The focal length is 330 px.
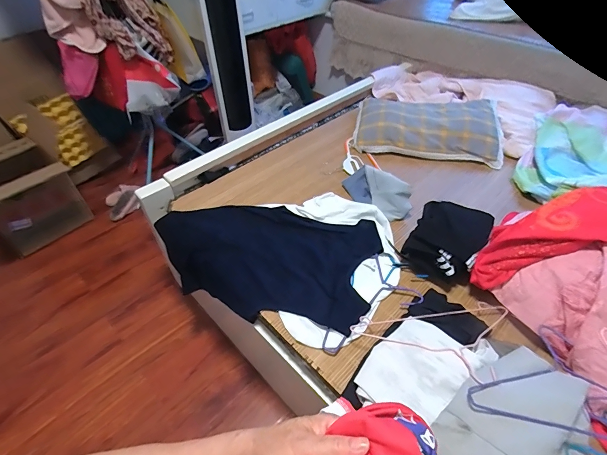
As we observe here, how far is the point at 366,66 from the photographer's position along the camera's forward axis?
185.6 cm

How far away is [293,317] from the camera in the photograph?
0.767m

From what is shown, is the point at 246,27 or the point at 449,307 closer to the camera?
the point at 449,307

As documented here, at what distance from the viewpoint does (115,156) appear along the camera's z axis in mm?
1719

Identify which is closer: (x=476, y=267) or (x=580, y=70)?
(x=476, y=267)

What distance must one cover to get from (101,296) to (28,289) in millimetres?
313

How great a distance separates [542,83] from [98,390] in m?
2.054

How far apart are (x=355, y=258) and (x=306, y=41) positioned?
5.345ft

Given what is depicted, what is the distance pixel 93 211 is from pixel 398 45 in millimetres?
1757

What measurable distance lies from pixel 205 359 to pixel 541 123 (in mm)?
1479

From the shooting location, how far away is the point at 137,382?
1078 mm

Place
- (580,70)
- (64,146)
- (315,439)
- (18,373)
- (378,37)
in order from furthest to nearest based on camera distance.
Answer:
1. (378,37)
2. (64,146)
3. (580,70)
4. (18,373)
5. (315,439)

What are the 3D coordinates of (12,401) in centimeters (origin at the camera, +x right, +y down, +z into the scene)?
(-93.7, 56.1, 106.4)

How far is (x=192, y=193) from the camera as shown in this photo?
1.055 m

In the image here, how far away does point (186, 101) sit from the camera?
1913 mm

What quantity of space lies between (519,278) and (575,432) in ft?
1.046

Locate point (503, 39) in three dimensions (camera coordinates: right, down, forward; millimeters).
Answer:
(880, -824, 1452)

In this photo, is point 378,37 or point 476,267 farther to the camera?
point 378,37

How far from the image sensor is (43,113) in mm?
1493

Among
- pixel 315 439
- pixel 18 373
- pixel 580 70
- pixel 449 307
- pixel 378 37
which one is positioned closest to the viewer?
pixel 315 439

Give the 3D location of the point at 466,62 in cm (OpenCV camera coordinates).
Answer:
(78.0, -78.9, 158.4)

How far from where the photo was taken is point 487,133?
3.968 feet

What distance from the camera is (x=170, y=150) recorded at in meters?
1.822
